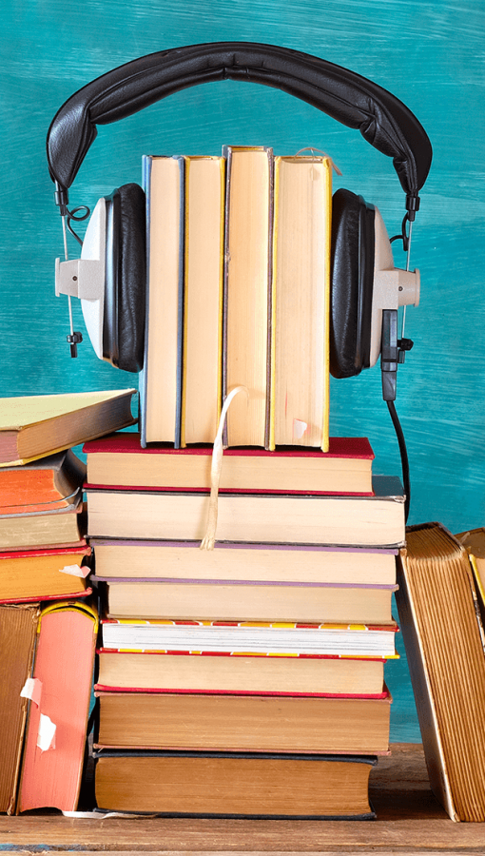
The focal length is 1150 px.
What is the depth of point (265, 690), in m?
0.754
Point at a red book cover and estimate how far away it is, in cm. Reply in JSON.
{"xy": [235, 467], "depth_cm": 74.2}
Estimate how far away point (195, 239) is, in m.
0.733
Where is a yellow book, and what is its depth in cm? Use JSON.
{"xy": [246, 292], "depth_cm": 73.9}
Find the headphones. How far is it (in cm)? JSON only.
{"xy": [126, 204], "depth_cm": 72.4}
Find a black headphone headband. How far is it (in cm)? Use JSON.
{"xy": [249, 68], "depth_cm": 76.1}
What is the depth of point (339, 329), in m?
0.741
